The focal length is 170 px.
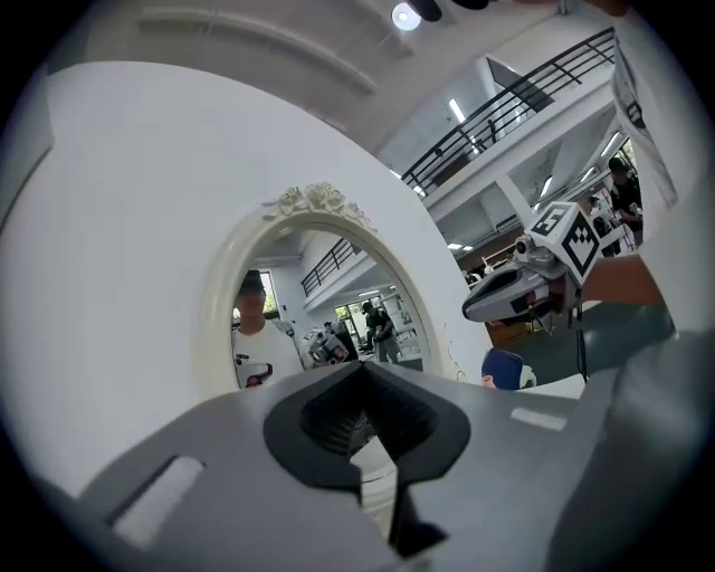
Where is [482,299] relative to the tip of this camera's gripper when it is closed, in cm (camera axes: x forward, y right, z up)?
(7.2, 14.4, 3.2)

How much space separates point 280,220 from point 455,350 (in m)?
0.61

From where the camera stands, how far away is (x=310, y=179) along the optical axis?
0.39 metres

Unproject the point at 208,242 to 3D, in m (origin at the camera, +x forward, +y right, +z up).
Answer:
(0.197, -0.221, 0.058)

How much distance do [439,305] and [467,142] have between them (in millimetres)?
3165

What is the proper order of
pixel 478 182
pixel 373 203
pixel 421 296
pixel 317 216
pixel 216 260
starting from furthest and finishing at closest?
pixel 478 182, pixel 373 203, pixel 421 296, pixel 317 216, pixel 216 260

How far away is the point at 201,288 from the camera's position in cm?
17.0

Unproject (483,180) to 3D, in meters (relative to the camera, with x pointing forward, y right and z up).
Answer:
(1.965, 1.856, 1.528)

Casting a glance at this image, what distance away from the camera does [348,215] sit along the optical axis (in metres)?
0.41

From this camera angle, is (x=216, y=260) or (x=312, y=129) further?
(x=312, y=129)

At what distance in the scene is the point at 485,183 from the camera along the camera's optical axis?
1.95 m

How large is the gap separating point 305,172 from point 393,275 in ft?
1.25

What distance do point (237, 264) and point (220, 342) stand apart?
4.26 inches

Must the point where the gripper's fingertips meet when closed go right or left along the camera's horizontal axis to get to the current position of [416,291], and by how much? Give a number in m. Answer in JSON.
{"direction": "right", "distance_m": 0.158}

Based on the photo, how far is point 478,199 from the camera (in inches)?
89.83

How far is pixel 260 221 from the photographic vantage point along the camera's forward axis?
25.4 centimetres

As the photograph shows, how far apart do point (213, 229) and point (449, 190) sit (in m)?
3.02

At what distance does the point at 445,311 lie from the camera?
561 millimetres

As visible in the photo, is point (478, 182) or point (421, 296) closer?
point (421, 296)

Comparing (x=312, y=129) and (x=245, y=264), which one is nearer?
(x=245, y=264)

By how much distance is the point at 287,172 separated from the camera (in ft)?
1.15

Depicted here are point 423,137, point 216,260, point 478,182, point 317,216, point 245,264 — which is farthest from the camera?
point 423,137

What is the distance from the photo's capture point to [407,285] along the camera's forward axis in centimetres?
48.4

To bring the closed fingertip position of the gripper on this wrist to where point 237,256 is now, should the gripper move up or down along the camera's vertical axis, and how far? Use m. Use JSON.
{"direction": "up", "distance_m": 0.091}

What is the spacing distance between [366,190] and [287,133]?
35.1 centimetres

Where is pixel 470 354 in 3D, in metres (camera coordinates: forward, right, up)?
(0.597, 0.465, -0.301)

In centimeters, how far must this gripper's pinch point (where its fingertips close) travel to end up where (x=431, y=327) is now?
40.4
